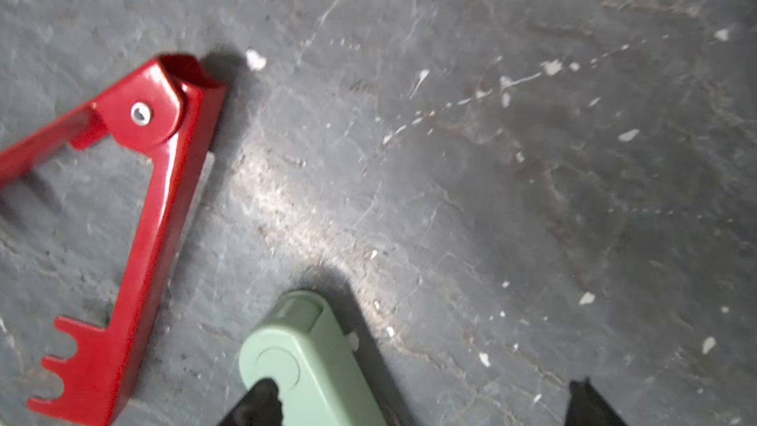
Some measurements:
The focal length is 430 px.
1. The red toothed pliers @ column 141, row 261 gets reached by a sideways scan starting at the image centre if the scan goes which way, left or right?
Left
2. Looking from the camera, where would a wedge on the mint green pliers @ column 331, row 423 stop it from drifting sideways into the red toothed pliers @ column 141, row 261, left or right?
Left
